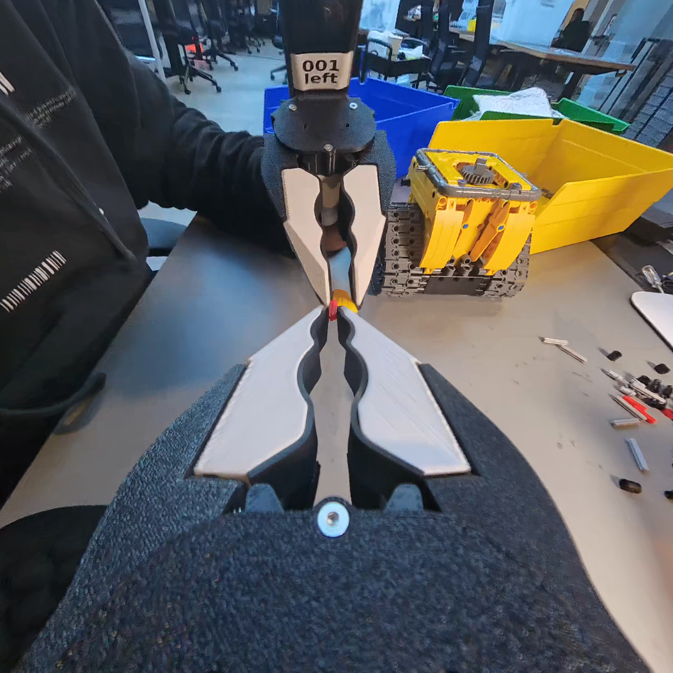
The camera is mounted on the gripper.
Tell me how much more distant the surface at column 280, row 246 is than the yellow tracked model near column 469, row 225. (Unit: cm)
Taking the yellow tracked model near column 469, row 225 as the reference, the surface at column 280, row 246 is farther away by 8.7 centimetres.

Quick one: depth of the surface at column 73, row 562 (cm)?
The surface at column 73, row 562 appears at a camera distance of 13.3 centimetres.

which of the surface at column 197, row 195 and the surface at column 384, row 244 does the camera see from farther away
In this photo, of the surface at column 197, row 195 and the surface at column 384, row 244, the more distant one is the surface at column 197, row 195.

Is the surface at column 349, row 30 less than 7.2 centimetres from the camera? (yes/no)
no

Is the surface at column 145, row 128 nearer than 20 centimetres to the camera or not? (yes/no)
no

